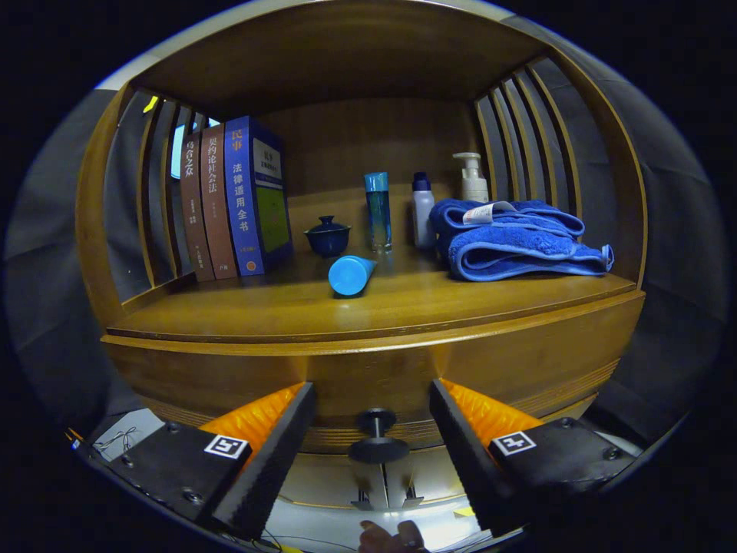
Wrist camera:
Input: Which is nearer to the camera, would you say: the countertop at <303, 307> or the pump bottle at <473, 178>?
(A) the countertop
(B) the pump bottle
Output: A
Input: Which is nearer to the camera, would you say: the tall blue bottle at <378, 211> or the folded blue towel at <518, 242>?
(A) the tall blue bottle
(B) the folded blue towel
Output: B
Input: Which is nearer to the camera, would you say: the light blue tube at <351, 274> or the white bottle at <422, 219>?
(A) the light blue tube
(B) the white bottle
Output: A
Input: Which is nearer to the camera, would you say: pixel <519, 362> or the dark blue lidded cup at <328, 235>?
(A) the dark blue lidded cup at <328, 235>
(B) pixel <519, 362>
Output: B
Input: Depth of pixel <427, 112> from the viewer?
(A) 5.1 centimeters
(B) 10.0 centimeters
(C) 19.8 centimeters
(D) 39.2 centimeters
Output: D
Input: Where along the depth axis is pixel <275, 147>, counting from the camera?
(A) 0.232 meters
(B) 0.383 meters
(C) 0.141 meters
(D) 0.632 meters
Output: B
